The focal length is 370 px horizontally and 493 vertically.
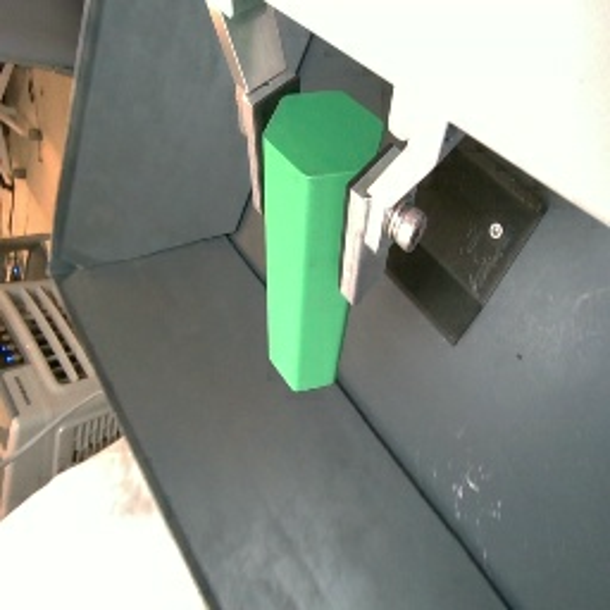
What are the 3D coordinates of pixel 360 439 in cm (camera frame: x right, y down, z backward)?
(6.7, 10.7, -39.5)

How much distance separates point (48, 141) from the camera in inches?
89.51

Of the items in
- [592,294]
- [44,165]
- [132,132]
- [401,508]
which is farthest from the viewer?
[44,165]

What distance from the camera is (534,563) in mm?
325

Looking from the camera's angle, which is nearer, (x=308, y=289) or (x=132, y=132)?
(x=308, y=289)

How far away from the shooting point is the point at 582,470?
0.299 meters

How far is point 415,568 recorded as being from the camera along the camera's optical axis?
34.9cm

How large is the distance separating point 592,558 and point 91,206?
0.589 metres

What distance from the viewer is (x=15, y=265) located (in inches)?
111.03

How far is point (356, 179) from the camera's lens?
11.0cm

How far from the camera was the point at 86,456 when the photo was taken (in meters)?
0.945

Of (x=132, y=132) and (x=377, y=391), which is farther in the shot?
(x=132, y=132)

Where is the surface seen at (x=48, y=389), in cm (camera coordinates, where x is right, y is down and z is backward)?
(-58.1, 14.8, -85.8)

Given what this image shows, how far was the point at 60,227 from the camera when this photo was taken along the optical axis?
1.586ft

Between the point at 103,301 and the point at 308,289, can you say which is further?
the point at 103,301

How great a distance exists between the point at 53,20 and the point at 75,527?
89.1 cm

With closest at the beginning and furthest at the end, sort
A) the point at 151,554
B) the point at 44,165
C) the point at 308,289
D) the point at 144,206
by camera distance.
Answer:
the point at 308,289, the point at 151,554, the point at 144,206, the point at 44,165

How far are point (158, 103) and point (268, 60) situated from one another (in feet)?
1.161

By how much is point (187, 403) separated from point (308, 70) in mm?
314

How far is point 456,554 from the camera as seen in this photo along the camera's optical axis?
0.350 metres

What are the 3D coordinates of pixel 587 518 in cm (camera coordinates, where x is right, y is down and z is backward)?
(23.5, 13.0, -30.0)

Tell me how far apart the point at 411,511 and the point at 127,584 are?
29.1cm

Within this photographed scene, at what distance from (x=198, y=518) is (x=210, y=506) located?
0.015 metres
